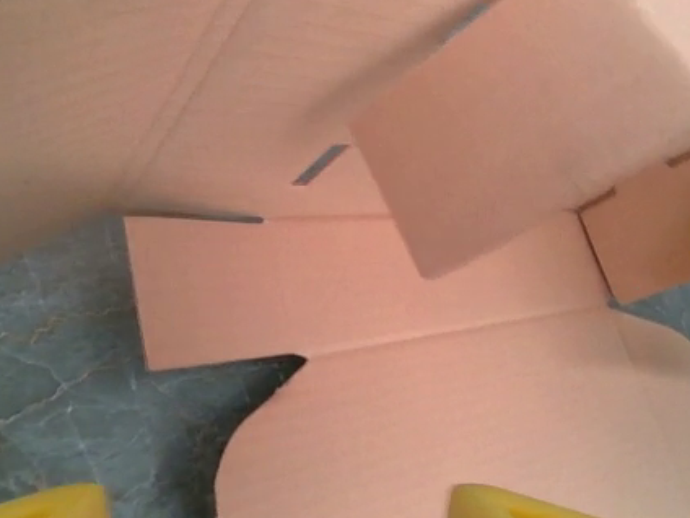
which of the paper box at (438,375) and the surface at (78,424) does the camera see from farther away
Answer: paper box at (438,375)
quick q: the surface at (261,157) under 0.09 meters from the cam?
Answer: no
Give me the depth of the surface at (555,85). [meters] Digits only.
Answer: 0.096
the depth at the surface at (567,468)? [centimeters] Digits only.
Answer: 21.1
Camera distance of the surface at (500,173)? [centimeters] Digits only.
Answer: 10.0
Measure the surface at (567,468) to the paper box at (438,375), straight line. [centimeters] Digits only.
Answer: 5.6
